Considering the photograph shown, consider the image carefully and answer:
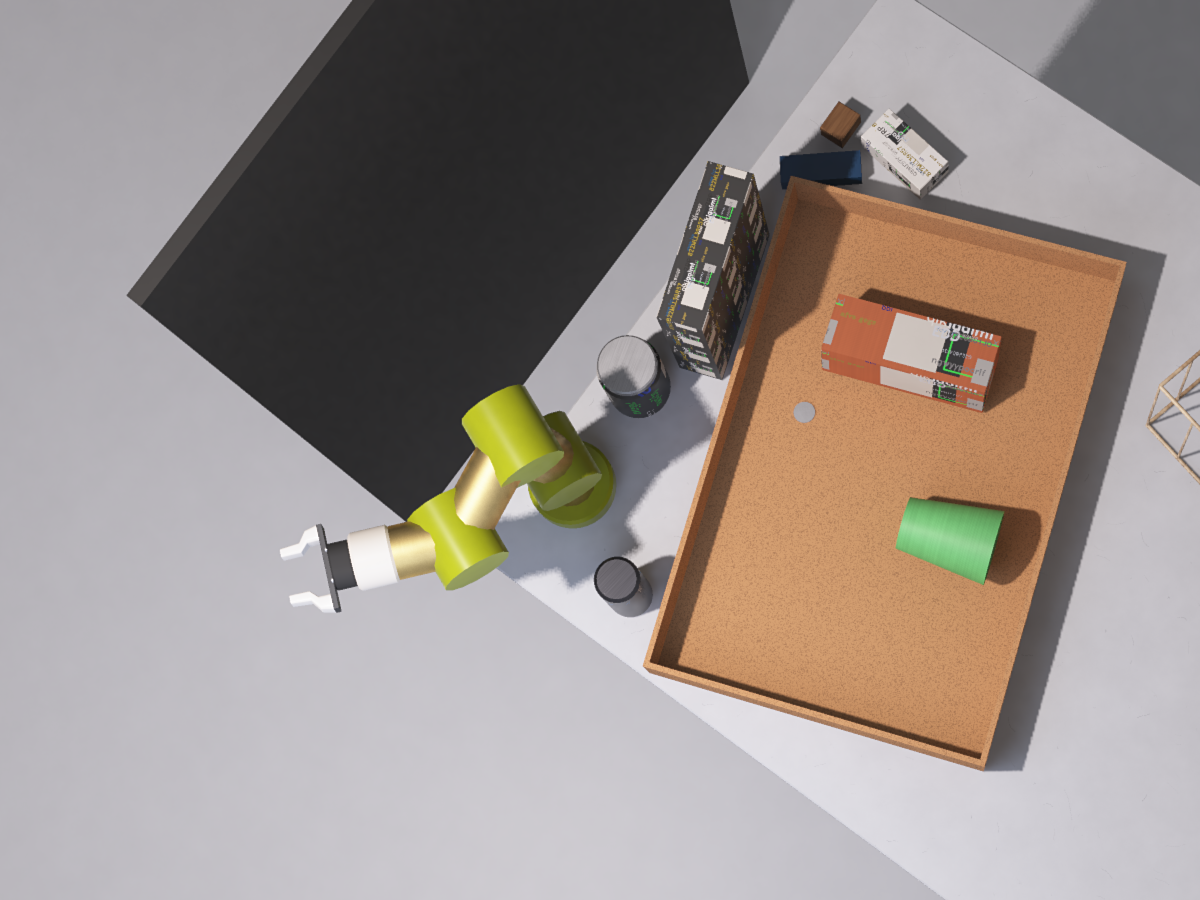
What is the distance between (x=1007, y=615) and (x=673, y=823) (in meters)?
1.052

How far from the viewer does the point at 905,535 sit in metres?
3.039

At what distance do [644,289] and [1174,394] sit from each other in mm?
1226

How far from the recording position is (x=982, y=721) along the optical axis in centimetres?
305.8

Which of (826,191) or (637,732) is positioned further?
(637,732)

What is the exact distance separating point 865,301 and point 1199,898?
2.531ft

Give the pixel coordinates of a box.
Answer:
(904,154)

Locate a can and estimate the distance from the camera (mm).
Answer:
(623, 586), 3009 mm

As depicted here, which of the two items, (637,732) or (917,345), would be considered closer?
(917,345)

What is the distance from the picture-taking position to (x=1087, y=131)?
3176 millimetres

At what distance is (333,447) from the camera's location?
11.663ft

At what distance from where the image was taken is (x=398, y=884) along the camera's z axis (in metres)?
4.033

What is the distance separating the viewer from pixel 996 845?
3.033 metres

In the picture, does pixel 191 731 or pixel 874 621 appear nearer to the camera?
pixel 874 621

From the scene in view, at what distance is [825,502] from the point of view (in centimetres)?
313.0

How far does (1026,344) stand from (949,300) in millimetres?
104

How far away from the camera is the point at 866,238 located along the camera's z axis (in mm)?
3184

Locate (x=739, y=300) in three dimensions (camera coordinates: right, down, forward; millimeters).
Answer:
(163, -174, 3123)

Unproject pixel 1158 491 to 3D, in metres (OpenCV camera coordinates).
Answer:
(0.643, 0.048, 3.085)
